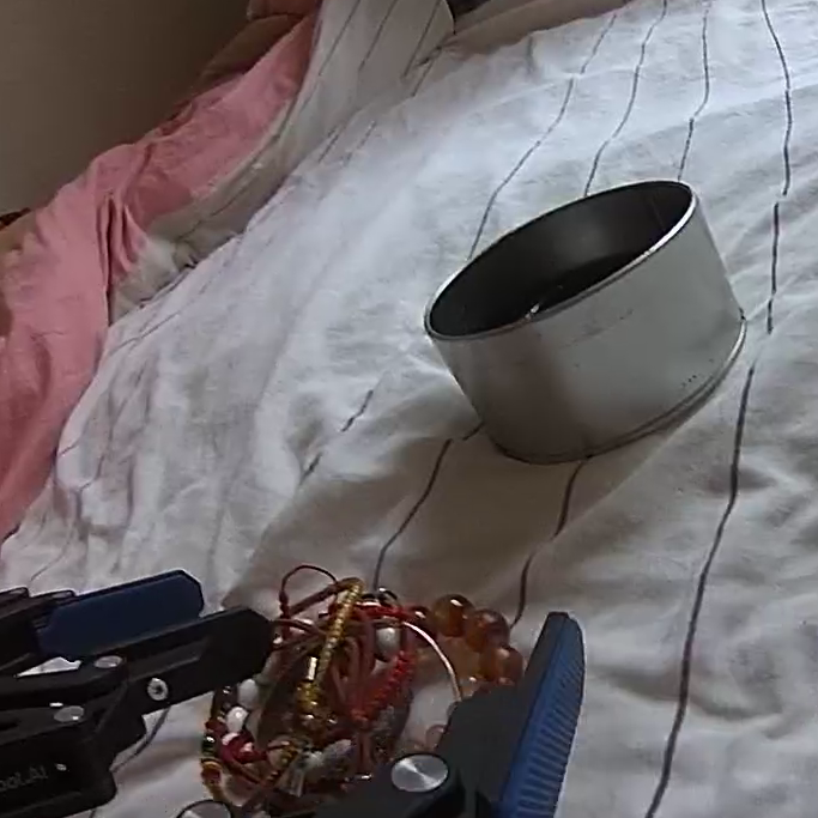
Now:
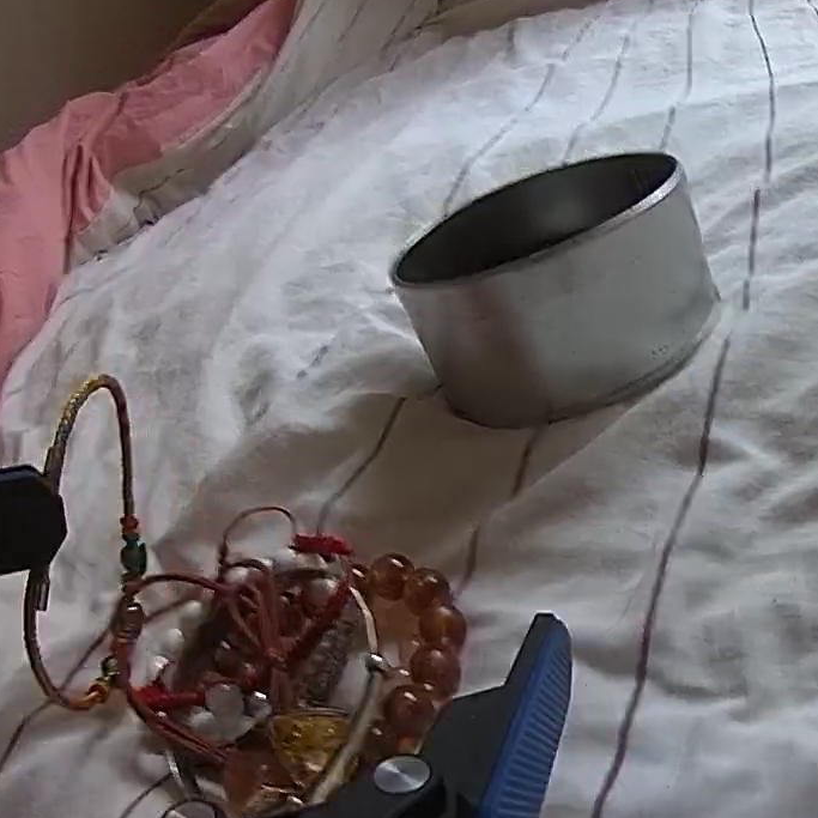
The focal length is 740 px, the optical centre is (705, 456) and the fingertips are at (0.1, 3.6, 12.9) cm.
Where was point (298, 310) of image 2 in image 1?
[342, 355]
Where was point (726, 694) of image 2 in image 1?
[761, 712]
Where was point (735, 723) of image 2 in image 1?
[769, 740]
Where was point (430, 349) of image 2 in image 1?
[469, 392]
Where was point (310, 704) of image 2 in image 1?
[381, 748]
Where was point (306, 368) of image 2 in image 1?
[354, 415]
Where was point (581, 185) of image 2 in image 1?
[602, 216]
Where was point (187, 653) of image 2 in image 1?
[267, 703]
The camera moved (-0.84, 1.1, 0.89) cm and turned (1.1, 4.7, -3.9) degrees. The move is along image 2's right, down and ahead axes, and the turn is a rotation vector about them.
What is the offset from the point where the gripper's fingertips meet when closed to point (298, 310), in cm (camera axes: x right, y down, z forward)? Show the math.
Same point in image 1: (342, 355)
Lens distortion: too large to triangulate
Estimated depth: about 27.8 cm
Right of the camera: about -17.4 cm
Down from the camera: about -6.2 cm
Offset = (right, down, depth) - fingertips = (-17.4, -6.2, 27.8) - (0.1, 3.6, 12.9) = (-17.5, -9.8, 14.9) cm
Between the fingers? no
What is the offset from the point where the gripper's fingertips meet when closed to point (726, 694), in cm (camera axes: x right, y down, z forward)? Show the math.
Same point in image 1: (761, 712)
Lens distortion: small
Without the rotation = (761, 712) rotated by (-1.1, -4.7, 3.9) degrees = (682, 729)
Shift in x = 682 - 726 = -44 px
Pixels from centre = 682 - 705 = -23 px
Depth = (focal length * move right - pixels from centre * move ahead) / shift = (740 * (-0.84) - (-23) * 0.89) / (-44) = (-621.6 - (-20.47)) / (-44) = -601.13 / (-44) = 13.7 cm
Right of the camera: about 0.4 cm
Down from the camera: about 4.6 cm
Offset = (right, down, depth) - fingertips = (0.4, 4.6, 13.7) - (0.1, 3.6, 12.9) = (0.3, 1.0, 0.8) cm
Between the fingers? maybe
